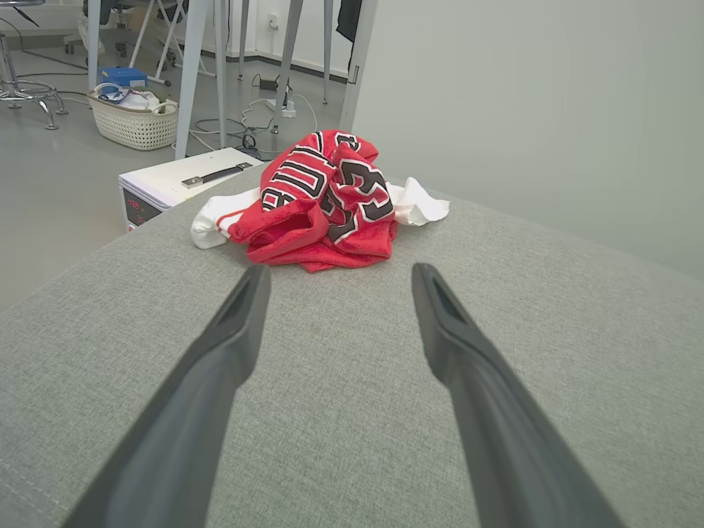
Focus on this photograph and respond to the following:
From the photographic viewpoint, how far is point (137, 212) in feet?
2.546

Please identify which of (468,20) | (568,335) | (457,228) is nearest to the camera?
(568,335)

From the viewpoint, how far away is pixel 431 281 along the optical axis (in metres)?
0.100

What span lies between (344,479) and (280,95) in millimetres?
1686

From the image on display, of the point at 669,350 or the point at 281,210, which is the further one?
the point at 669,350

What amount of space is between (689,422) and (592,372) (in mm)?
66

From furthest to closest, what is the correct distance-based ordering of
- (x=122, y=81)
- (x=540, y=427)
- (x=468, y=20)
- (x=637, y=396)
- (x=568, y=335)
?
(x=122, y=81) > (x=468, y=20) > (x=568, y=335) > (x=637, y=396) > (x=540, y=427)

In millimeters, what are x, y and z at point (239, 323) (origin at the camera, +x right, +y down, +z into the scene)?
(-26, 13, 79)

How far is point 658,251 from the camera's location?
67.7cm

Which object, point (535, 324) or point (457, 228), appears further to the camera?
point (457, 228)

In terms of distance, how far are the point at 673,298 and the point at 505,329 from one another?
229 mm

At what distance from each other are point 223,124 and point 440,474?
4.656ft

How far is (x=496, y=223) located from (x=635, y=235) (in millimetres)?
409

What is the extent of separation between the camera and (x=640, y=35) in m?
0.530

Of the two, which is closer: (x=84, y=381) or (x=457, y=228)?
(x=84, y=381)

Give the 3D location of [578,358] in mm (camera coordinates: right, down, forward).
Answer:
(170, 71, 281)

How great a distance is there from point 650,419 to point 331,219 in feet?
0.897

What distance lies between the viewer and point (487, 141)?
684 mm

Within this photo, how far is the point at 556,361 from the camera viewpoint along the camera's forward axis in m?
0.275

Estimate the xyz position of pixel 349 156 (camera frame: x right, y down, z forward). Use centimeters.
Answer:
(-0.3, -9.3, 30.6)

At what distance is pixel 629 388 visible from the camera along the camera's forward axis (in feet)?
0.875

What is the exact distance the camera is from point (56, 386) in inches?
7.95

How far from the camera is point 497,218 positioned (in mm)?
465
